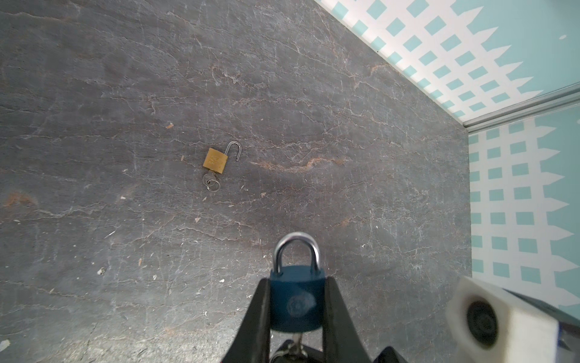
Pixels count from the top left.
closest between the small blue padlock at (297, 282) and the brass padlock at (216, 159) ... The small blue padlock
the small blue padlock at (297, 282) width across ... 2 centimeters
